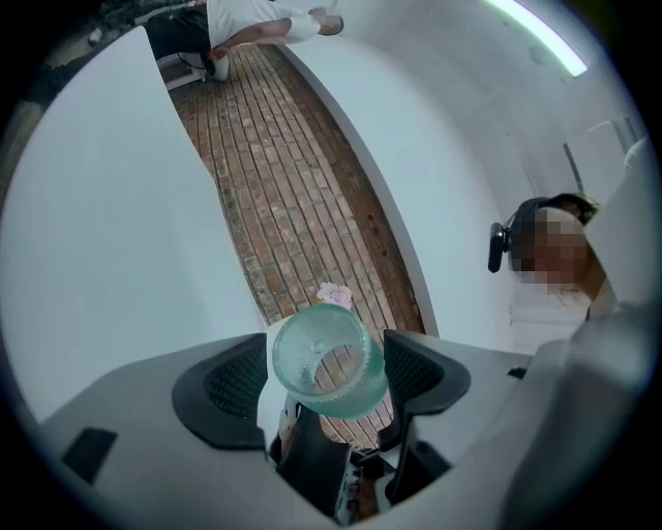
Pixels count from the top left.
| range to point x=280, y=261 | 59.6 centimetres |
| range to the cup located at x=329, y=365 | 61.2 centimetres |
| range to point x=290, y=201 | 63.2 centimetres |
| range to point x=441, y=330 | 66.5 centimetres |
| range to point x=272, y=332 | 42.6 centimetres |
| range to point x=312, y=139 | 69.9 centimetres |
